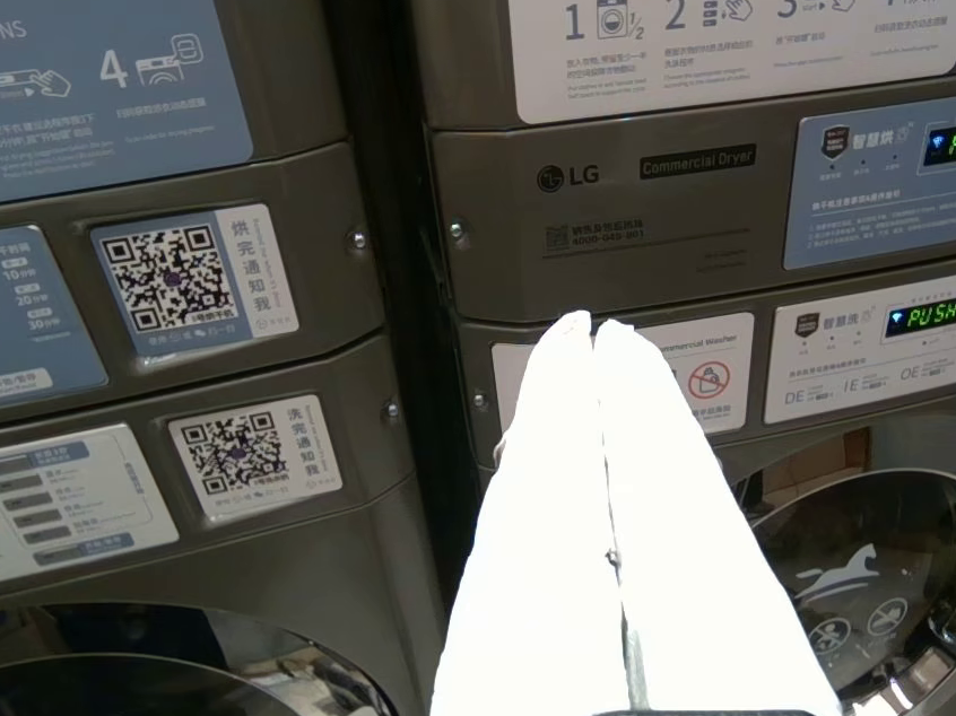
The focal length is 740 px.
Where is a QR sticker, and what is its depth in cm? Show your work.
Location: (165, 262)
Edges: (118, 287), (224, 268)
Size in the image = √((224 - 118)² + (287 - 268)²) = 108 px
Actual size ≈ 6.1 cm
Distance from the camera = focal length · actual size / size in the image = 740 · 6.1 / 108 = 41.8 cm
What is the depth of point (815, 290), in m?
0.539
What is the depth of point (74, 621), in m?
0.568
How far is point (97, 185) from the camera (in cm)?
40.1
